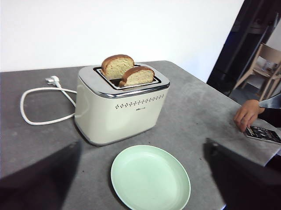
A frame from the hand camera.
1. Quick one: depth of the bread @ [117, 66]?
0.542m.
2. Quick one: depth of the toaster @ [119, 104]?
0.477m.
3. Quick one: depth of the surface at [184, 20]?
1.177m.
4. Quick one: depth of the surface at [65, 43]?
0.825m.
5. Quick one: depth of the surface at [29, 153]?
0.485m.
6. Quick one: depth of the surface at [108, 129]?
0.514m.
